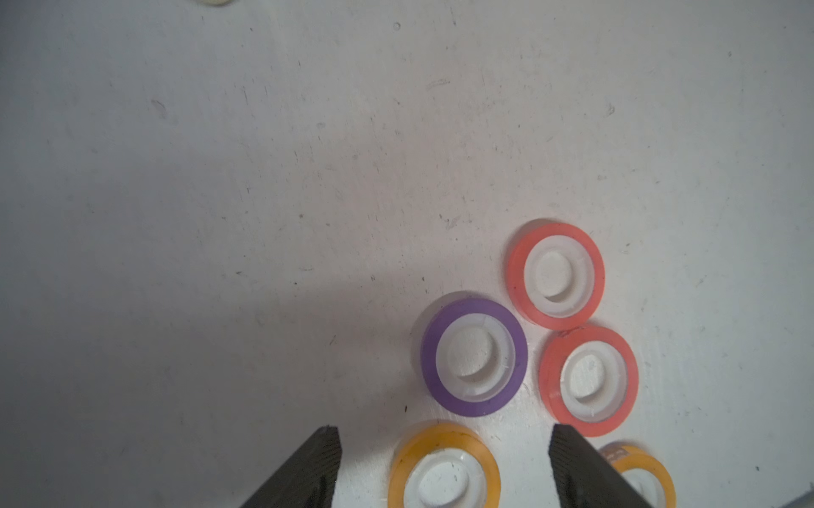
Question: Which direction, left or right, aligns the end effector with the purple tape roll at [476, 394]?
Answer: Right.

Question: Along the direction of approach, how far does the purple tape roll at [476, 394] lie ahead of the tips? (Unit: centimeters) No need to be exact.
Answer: 4 centimeters.

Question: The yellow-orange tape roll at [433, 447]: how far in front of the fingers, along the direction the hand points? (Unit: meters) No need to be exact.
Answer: 0.02 meters.

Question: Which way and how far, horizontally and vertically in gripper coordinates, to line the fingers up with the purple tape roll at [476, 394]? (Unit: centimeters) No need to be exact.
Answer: Right: 3 centimeters, down: 3 centimeters.

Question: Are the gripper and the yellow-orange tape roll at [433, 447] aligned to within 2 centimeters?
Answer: No.

